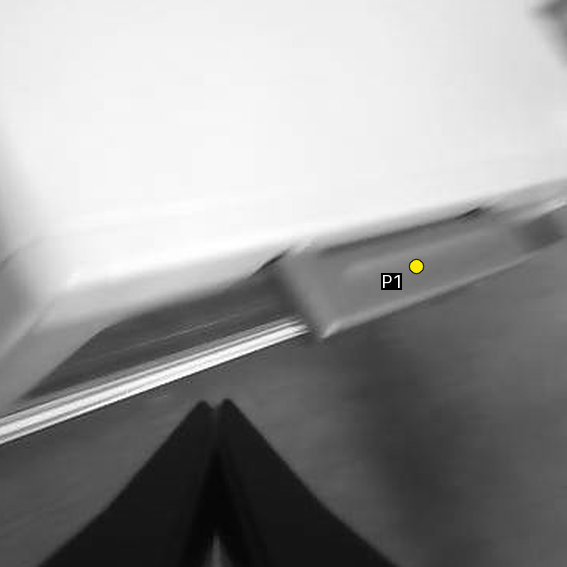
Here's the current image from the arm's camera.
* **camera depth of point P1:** 9 inches
